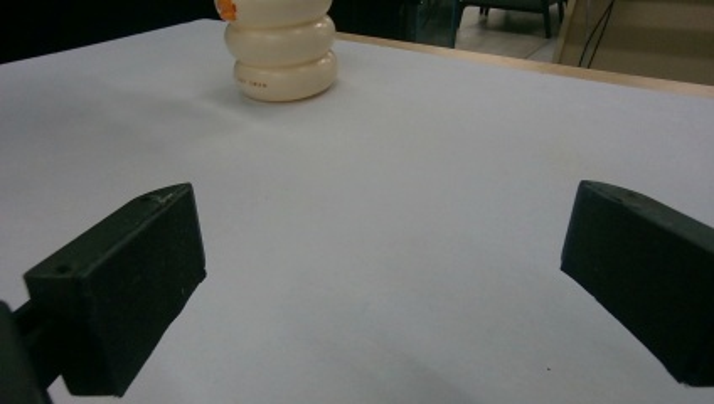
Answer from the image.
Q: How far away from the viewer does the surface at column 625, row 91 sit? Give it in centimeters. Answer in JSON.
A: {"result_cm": 32.5}
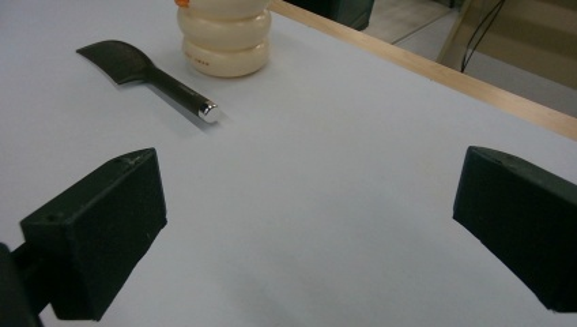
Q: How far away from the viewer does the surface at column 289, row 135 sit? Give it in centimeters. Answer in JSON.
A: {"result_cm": 28.2}
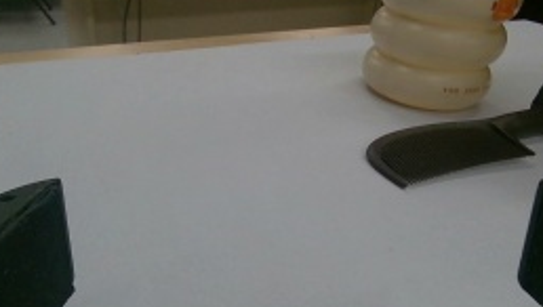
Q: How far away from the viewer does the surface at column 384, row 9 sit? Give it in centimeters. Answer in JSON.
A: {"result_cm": 36.9}
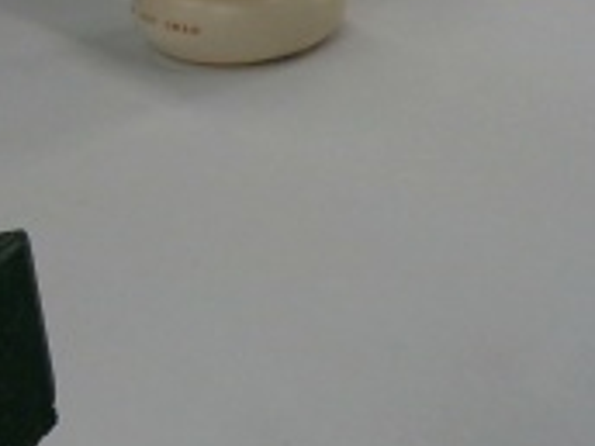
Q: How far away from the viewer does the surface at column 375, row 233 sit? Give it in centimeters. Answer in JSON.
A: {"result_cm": 23.4}
